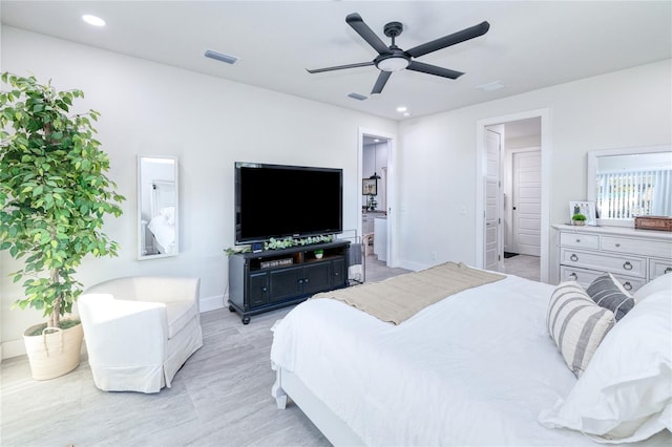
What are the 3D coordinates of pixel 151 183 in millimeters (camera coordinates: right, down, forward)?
(-1853, -407, 3172)

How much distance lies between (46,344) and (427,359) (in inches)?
104

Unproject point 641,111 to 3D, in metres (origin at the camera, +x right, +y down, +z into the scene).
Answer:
(3.22, -1.18, 3.32)

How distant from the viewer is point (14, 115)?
2.07m

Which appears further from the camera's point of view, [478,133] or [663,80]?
[478,133]

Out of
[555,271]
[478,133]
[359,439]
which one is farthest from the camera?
[478,133]

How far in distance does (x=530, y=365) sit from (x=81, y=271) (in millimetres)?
3480

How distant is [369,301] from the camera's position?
1.91 m

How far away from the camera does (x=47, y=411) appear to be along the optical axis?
196 cm

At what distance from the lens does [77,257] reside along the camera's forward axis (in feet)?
7.73

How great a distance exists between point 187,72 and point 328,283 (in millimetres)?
2882

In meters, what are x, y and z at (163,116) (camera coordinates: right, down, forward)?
(-1.80, -1.11, 3.28)

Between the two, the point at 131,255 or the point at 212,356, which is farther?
the point at 131,255

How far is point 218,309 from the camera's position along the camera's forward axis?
3.70m

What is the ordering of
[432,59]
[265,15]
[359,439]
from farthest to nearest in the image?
[432,59]
[265,15]
[359,439]

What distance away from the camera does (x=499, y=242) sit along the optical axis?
17.3ft

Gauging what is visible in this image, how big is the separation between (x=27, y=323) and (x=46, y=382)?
76 cm

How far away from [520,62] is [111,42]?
3.90m

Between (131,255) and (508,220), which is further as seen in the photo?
(508,220)

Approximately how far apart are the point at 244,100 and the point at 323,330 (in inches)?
125

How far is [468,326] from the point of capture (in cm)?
158

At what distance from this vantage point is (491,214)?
499 centimetres

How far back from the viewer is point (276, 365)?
6.29 feet
